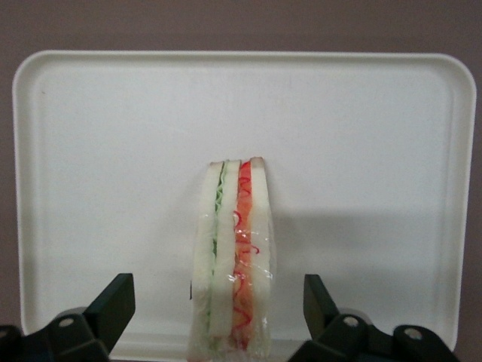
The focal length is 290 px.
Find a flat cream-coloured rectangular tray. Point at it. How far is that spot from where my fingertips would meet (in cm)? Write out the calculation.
Where the fingertips would meet: at (221, 278), depth ~ 16.3 cm
Flat cream-coloured rectangular tray: at (361, 114), depth ~ 24.5 cm
Ahead = object depth - fingertip depth = 24.5 - 16.3 = 8.2 cm
Right of the fingertips ~ 11.2 cm
Down from the fingertips ~ -11.2 cm
Straight-line distance = sqrt(ahead**2 + right**2 + down**2) = sqrt(8.2**2 + 11.2**2 + (-11.2)**2) = 17.8 cm
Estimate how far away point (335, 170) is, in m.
0.249
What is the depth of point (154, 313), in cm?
26.4
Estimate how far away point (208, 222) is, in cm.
18.8
